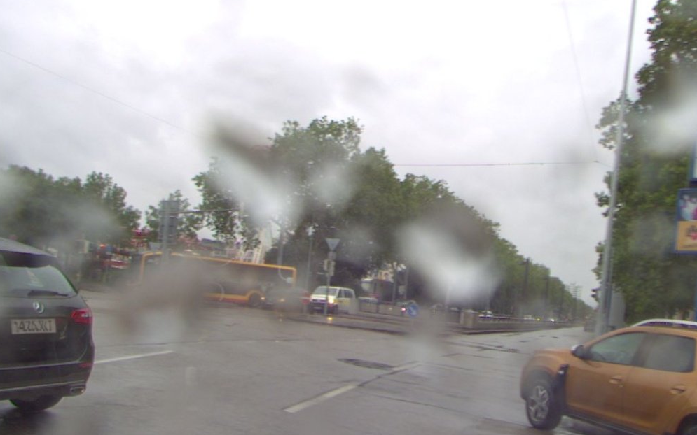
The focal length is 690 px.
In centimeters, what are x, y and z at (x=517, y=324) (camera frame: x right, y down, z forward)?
(1539, 939, 6187)

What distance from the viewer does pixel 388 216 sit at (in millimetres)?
62043

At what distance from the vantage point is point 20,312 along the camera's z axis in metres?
5.14

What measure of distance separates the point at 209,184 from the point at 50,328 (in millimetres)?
55721

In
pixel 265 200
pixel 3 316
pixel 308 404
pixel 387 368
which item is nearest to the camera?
pixel 3 316

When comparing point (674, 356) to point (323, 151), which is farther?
point (323, 151)

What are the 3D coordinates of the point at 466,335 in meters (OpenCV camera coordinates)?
(6.48, 6.25, 37.42)

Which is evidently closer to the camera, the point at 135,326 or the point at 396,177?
the point at 135,326

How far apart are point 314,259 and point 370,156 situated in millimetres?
10782

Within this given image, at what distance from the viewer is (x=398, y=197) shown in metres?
59.1

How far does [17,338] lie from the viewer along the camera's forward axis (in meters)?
5.14

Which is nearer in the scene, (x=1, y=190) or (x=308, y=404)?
(x=308, y=404)

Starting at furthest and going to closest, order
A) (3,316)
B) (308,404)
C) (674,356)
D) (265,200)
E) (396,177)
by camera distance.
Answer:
1. (396,177)
2. (265,200)
3. (308,404)
4. (674,356)
5. (3,316)

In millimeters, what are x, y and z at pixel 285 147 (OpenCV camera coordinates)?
(-5567, -5879, 62745)

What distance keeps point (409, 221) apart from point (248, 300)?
25.5 metres

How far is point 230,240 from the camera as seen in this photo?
60459mm

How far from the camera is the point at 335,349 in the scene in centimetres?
1651

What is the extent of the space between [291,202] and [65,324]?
186 ft

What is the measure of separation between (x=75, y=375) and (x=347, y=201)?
54.3 meters

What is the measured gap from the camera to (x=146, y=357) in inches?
414

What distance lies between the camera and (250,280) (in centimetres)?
5083

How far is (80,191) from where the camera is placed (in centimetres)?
6394

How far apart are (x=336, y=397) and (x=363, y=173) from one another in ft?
167
